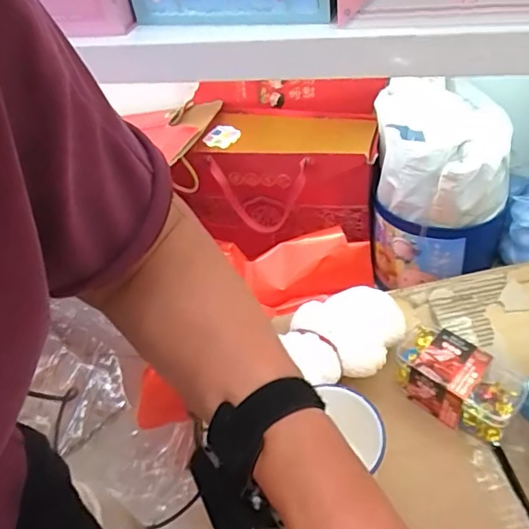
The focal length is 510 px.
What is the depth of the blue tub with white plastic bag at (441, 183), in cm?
70.3
